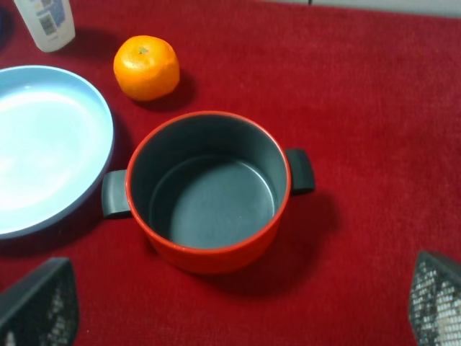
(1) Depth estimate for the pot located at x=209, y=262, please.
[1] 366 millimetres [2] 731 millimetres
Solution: 1
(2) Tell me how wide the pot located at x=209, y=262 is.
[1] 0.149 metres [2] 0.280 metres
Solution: 1
